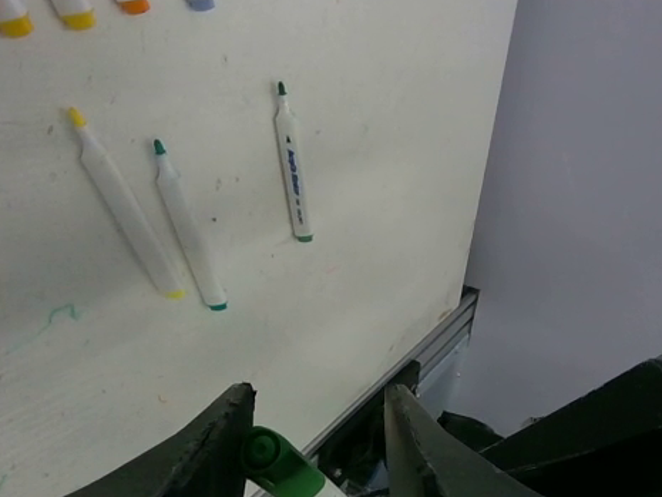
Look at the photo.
Query: Where is the yellow cap at <20, 26> left-right relative to the gripper fingers, and how far?
[a] 109 mm left [b] 109 mm right
Result: a
Query: Where is the small green pen cap at <276, 464> left-right relative to the gripper fingers, and how far?
Result: 11 mm left
Query: How much does the wrist need to advance for the fingertips to be even with the yellow cap at <20, 26>?
[a] 544 mm [b] 55 mm [c] 117 mm [d] 253 mm
Result: c
